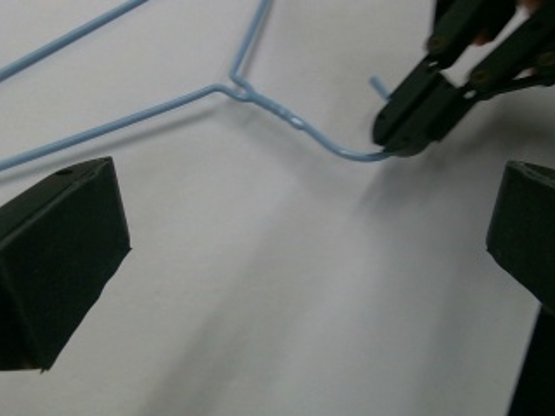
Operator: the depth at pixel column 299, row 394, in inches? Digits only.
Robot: 5.7
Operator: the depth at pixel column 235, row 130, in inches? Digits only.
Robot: 8.1
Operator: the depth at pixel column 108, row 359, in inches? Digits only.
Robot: 5.6
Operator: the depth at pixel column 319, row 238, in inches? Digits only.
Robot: 7.1
